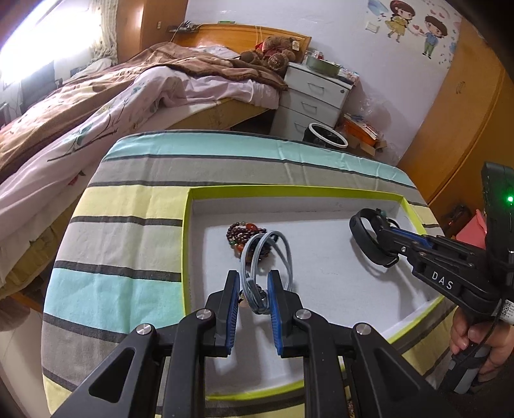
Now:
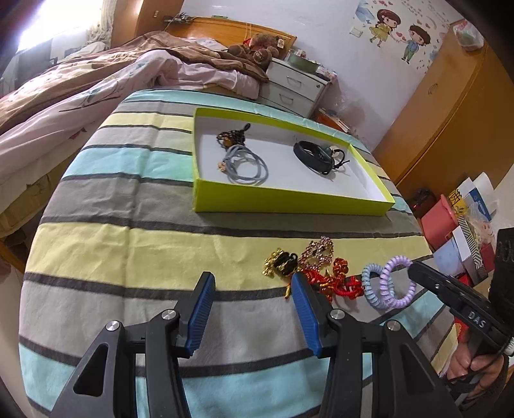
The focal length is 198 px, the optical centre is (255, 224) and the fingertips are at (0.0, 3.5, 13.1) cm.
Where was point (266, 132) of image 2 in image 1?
[296, 205]
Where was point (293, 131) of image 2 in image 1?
[334, 197]
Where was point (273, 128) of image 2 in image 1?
[306, 198]
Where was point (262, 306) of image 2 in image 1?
out of view
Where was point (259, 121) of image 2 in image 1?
[286, 193]
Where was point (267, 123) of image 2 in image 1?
[298, 194]
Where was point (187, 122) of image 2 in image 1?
[183, 200]
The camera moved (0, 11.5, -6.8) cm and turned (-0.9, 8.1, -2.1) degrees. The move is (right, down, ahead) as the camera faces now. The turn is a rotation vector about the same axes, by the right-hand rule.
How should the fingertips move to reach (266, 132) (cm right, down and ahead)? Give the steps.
Match in image 1: (296, 205)
Lens distortion: too large to triangulate
Estimated depth ≈ 27.0 cm
Right of the camera ≈ 1.6 cm
Down from the camera ≈ -13.7 cm
From the fingertips = (right, down, depth) - fingertips = (1.6, -13.7, 27.0) - (0.0, 3.5, 13.1) = (1.6, -17.2, 13.9) cm
If I closed now, would that point be between the fingertips? no
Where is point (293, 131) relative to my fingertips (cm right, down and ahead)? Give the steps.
Match in image 1: (334, 197)
Lens distortion: too large to triangulate
Estimated depth ≈ 28.0 cm
Right of the camera ≈ 6.0 cm
Down from the camera ≈ -14.7 cm
From the fingertips = (right, down, depth) - fingertips = (6.0, -14.7, 28.0) - (0.0, 3.5, 13.1) = (6.0, -18.2, 14.9) cm
If I closed now, would that point be between the fingertips? no
